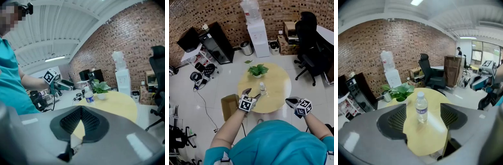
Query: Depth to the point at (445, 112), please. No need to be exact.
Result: About 66 mm.
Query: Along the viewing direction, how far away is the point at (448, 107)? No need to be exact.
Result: About 58 mm.
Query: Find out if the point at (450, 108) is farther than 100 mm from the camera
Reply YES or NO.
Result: NO.
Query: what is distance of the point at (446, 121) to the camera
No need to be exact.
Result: About 61 mm.
